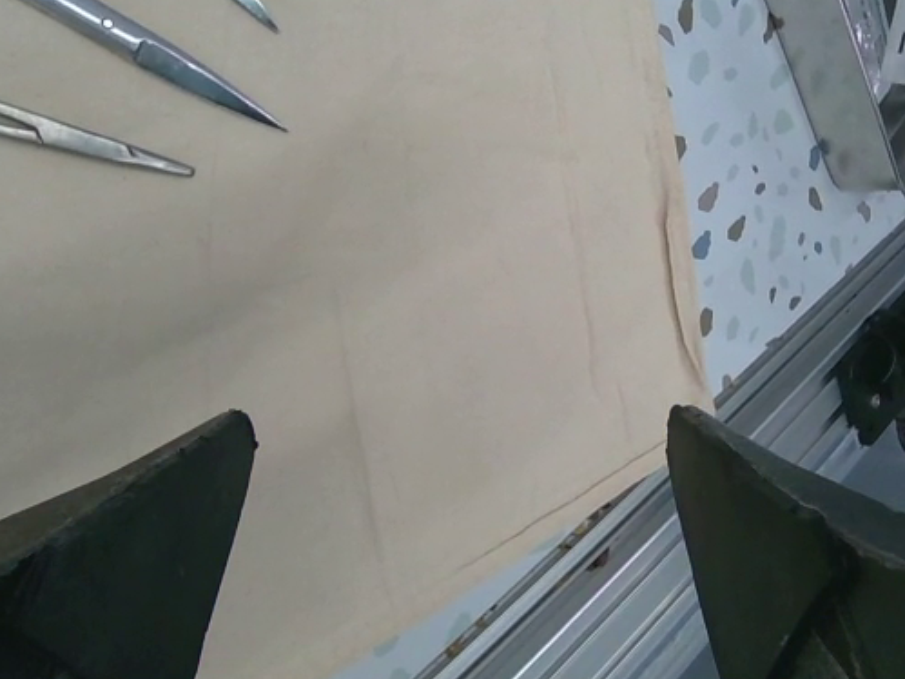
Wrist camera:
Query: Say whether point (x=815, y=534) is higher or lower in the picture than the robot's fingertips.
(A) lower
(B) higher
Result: (A)
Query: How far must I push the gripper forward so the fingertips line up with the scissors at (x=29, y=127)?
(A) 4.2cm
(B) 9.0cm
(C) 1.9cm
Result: (B)
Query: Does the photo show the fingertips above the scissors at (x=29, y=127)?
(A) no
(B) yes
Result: (A)
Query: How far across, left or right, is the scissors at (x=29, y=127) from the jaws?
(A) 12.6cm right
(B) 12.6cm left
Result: (B)
